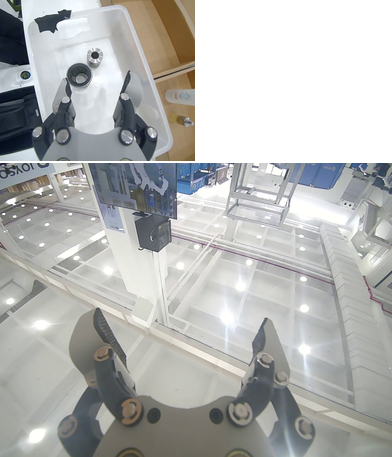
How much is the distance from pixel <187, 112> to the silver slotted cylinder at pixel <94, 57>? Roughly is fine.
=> 34 cm
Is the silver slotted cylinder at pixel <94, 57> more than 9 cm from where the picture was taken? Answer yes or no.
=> yes
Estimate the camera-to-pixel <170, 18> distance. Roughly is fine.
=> 25 cm
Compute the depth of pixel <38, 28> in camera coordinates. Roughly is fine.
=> 16 cm
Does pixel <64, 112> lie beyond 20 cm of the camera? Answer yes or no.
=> no
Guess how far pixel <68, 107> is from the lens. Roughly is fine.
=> 8 cm
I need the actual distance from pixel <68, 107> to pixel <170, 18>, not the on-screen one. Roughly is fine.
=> 39 cm
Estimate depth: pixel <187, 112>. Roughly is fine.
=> 26 cm
